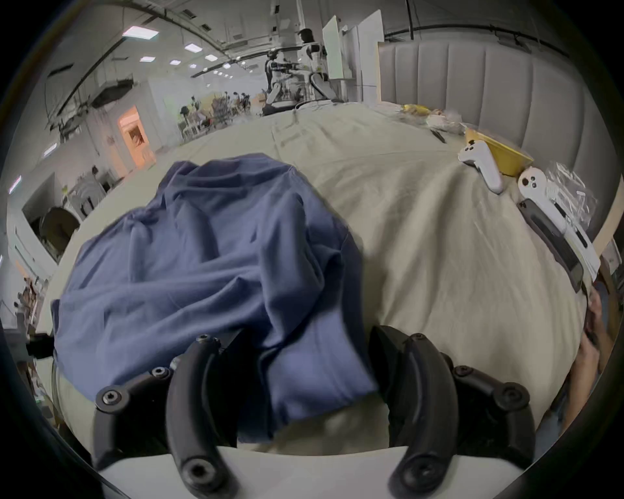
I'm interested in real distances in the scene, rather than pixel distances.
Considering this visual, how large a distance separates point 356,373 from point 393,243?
0.093 m

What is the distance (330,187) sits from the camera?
0.616ft

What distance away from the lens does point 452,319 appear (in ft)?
0.282

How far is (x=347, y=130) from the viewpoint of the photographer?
33.8cm

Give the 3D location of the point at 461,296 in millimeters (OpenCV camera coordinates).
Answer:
(98, 31, 93)

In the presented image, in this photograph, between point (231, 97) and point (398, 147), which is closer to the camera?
point (398, 147)

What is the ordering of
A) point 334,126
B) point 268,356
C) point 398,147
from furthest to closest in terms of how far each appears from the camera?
point 334,126, point 398,147, point 268,356

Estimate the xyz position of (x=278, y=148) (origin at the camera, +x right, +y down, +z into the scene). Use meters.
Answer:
(-0.061, -0.181, 0.296)

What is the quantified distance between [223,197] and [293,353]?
180 millimetres

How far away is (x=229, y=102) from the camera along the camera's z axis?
418.3cm

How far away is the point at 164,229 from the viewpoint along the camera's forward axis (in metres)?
0.179

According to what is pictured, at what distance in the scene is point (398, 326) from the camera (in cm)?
9.1

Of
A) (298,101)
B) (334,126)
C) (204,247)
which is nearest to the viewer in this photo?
(204,247)

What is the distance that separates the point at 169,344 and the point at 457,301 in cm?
19.6

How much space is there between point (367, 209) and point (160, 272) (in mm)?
208

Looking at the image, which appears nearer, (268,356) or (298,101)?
(268,356)

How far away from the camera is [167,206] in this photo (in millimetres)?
191

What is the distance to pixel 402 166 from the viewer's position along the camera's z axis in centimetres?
20.7

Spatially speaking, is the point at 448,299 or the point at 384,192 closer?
the point at 448,299

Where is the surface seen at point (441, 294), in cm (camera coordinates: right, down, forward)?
(8.2, 2.9, 9.7)

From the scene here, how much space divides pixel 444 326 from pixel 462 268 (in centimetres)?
5.1

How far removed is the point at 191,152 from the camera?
18.13 inches

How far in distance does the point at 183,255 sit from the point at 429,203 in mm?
240
